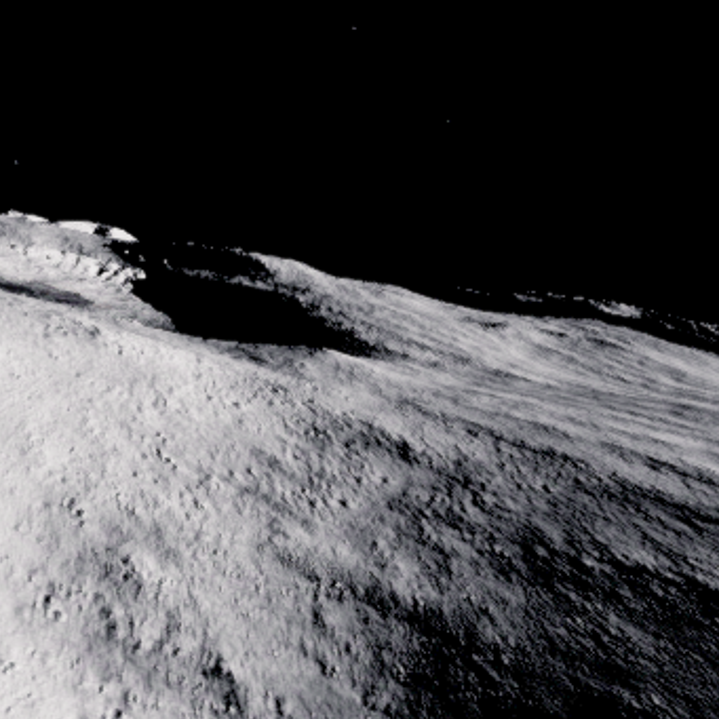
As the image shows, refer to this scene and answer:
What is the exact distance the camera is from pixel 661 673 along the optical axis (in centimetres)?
4349

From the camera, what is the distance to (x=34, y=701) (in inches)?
1256

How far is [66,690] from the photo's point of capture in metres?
33.4

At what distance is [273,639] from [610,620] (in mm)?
23766

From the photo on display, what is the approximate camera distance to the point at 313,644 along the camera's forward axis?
42406 millimetres

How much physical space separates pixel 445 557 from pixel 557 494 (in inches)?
847

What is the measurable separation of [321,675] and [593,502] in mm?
39739

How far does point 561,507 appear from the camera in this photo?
223 ft

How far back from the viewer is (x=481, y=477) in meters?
72.5

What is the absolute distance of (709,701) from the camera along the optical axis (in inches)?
1619

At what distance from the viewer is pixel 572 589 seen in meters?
52.6

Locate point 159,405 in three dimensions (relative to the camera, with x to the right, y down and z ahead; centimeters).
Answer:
(-1835, 388, 6498)

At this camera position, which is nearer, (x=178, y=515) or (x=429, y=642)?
(x=429, y=642)

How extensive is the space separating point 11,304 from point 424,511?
46554 millimetres

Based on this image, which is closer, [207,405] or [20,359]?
[20,359]

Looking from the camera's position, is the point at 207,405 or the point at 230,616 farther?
the point at 207,405

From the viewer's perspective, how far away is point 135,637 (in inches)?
1508

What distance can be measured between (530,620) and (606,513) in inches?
927

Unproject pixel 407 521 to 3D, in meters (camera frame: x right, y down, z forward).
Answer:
(4.37, 13.36, 59.22)

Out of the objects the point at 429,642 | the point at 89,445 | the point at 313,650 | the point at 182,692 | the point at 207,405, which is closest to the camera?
the point at 182,692

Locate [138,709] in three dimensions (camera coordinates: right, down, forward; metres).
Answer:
(-10.11, 15.96, 34.38)

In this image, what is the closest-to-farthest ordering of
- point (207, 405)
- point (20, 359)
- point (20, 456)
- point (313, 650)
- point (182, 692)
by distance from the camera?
point (182, 692), point (313, 650), point (20, 456), point (20, 359), point (207, 405)

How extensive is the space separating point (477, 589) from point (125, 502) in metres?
25.6
